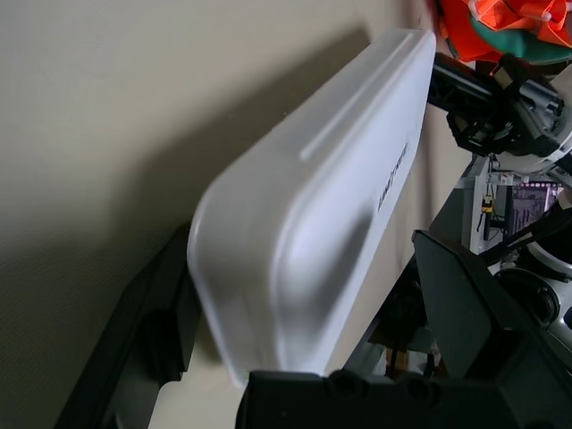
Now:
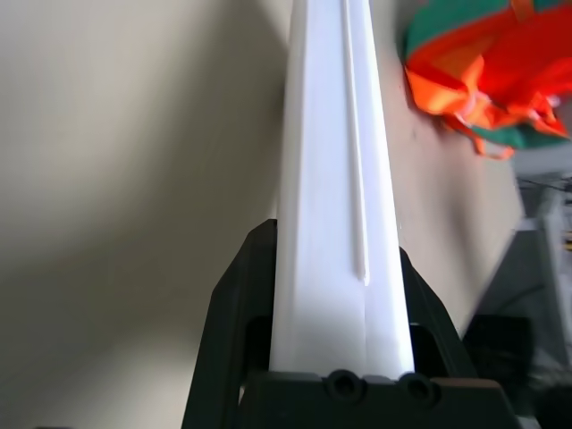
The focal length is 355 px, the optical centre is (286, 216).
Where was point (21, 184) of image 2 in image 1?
out of view
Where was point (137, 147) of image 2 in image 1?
out of view
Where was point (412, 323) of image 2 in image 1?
on the gripper
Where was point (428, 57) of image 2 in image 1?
out of view
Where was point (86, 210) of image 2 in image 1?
out of view
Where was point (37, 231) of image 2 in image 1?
out of view
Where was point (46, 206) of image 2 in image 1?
out of view
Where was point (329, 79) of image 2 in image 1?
out of view
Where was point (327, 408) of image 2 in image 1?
on the gripper
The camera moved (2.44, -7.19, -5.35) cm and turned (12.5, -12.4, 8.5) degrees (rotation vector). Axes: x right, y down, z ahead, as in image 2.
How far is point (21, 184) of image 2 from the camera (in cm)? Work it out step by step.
In image 1: out of view, so can't triangulate
Depth by eye ~ 11.5 cm
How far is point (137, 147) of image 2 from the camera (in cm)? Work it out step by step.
In image 1: out of view, so can't triangulate
Depth by eye ~ 14.4 cm
